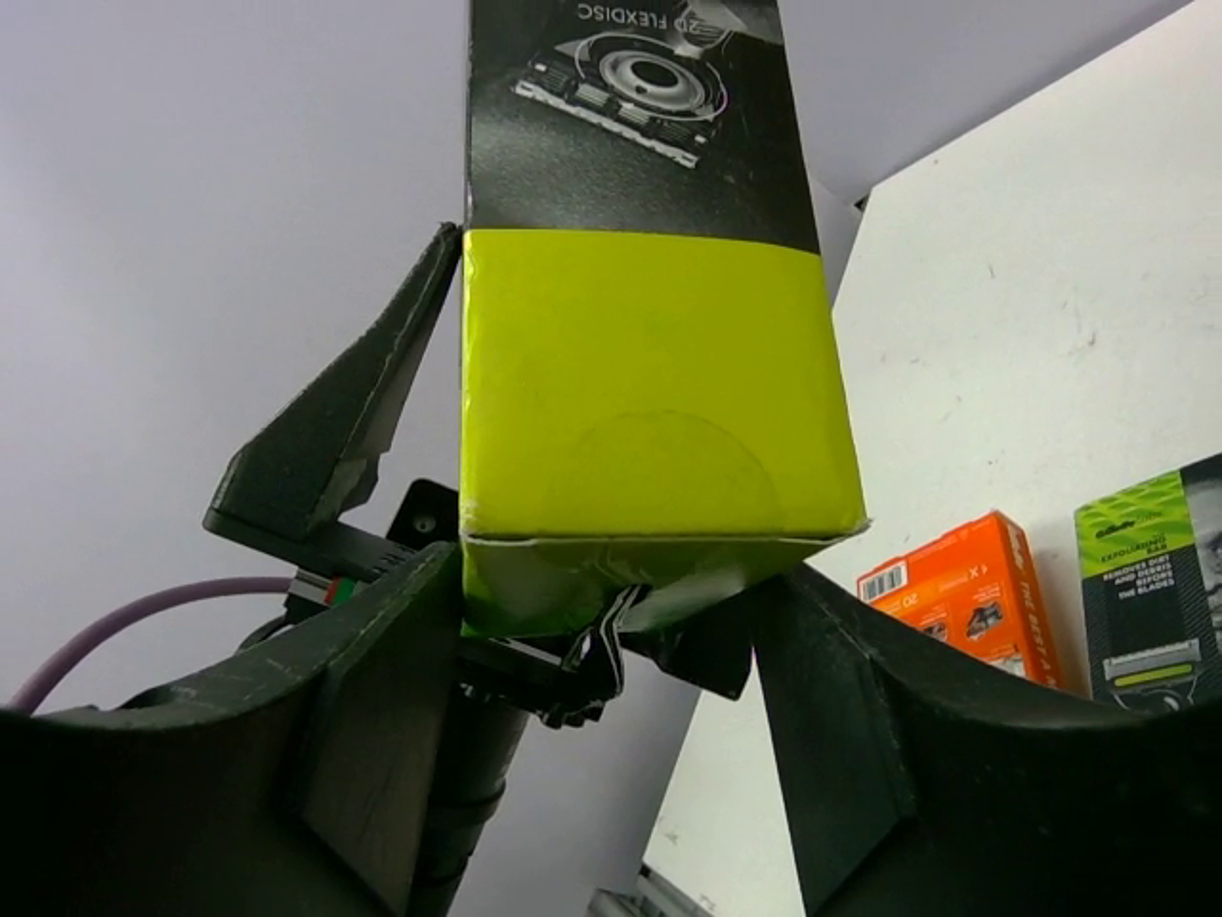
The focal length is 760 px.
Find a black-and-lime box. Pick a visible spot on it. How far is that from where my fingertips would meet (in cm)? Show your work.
Where the fingertips would meet: at (592, 550), depth ~ 14.9 cm
Black-and-lime box: at (659, 444), depth ~ 8.5 cm
Ahead = object depth - fingertip depth = 8.5 - 14.9 = -6.4 cm
Right of the fingertips ~ 0.9 cm
Down from the fingertips ~ -2.0 cm
Straight-line distance = sqrt(ahead**2 + right**2 + down**2) = sqrt((-6.4)**2 + 0.9**2 + (-2.0)**2) = 6.8 cm
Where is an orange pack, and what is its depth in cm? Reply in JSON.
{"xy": [965, 587], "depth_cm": 40.0}
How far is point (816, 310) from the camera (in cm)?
9.5
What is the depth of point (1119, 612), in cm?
31.0
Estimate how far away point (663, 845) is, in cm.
59.0
